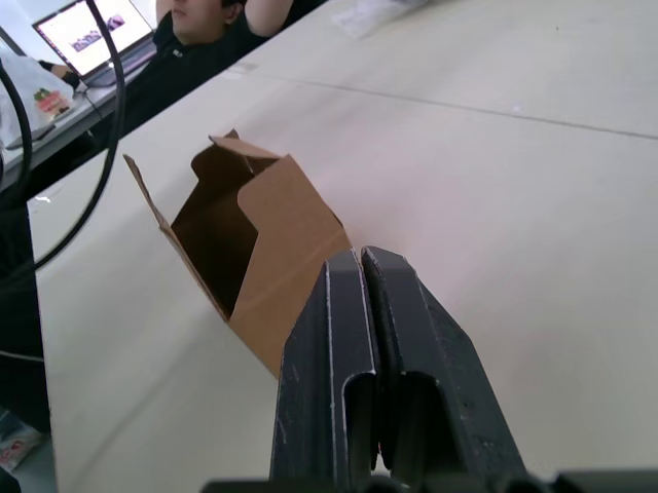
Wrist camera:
The box seen at (258, 248) has a depth from the camera of 156 millimeters.
The photo places the point at (361, 67) at a depth of 465 millimeters.
Seen from the camera, the point at (86, 471) lies at a depth of 227 millimeters.
Of the point at (321, 90) and the point at (116, 426), the one farther from the camera is the point at (321, 90).
